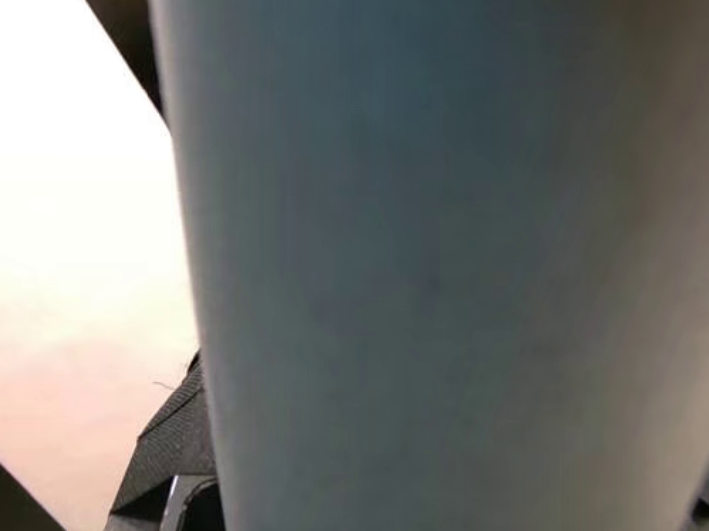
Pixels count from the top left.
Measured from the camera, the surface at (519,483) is 0.055 m away.
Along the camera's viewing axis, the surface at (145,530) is 0.062 m out.
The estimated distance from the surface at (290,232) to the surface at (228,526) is 0.039 m.
